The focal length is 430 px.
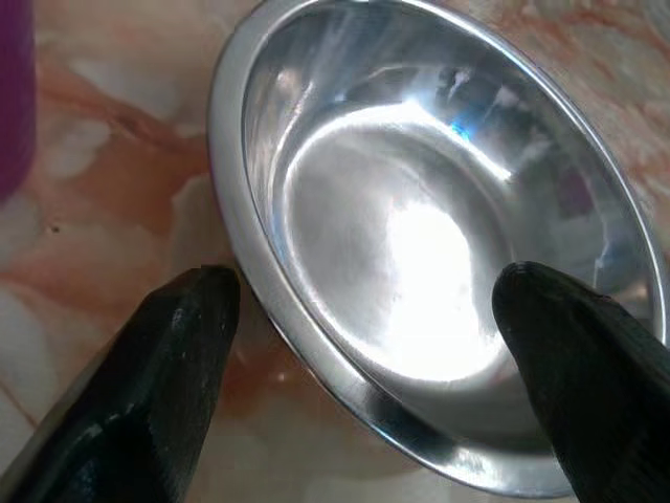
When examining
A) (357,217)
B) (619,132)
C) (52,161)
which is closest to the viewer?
(52,161)

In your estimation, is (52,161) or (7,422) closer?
(7,422)

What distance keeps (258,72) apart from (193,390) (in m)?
0.082

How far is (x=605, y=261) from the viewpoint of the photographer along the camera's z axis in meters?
0.170

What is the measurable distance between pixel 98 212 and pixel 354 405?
91 millimetres

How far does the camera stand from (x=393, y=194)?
0.545ft

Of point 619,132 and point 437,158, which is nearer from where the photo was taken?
point 437,158

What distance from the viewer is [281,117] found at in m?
0.136

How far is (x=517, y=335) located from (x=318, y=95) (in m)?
0.104

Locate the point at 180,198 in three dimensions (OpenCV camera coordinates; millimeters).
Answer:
(-49, -17, 133)

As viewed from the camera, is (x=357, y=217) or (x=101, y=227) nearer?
(x=101, y=227)

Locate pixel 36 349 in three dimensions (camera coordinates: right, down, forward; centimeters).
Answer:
(-7.1, 2.3, 10.0)

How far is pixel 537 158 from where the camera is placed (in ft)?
0.596

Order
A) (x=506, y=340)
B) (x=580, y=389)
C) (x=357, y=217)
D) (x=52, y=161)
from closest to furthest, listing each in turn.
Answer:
(x=580, y=389) < (x=506, y=340) < (x=52, y=161) < (x=357, y=217)

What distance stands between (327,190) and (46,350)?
9.4 centimetres

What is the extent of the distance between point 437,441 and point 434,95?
0.137 m

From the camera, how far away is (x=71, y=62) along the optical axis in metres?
0.136

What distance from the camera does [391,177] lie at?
16.9cm

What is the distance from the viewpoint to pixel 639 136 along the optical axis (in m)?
0.327

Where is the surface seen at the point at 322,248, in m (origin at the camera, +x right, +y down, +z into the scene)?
(-0.005, -0.001, 0.140)

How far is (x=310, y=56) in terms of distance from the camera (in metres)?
0.136

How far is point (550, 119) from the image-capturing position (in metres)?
0.177
